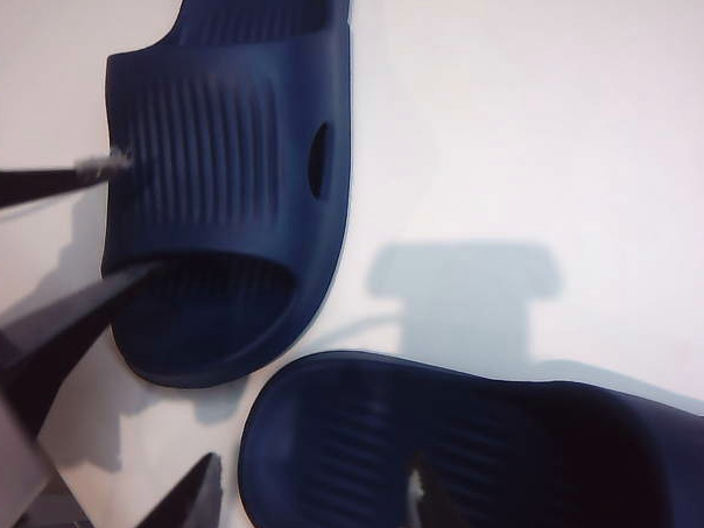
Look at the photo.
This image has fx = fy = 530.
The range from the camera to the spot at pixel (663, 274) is 0.227 m.
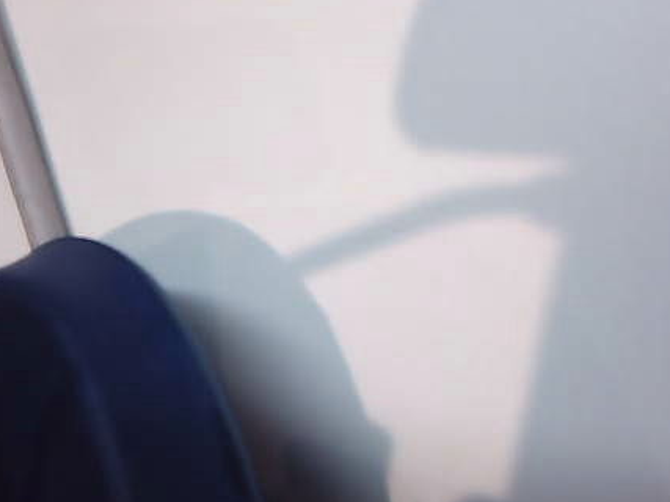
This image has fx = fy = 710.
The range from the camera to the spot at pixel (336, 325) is 0.107 m.
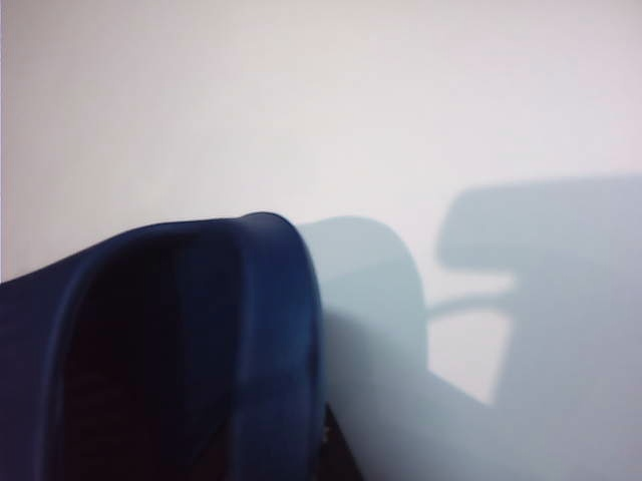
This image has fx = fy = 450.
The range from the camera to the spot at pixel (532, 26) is 0.139 m.
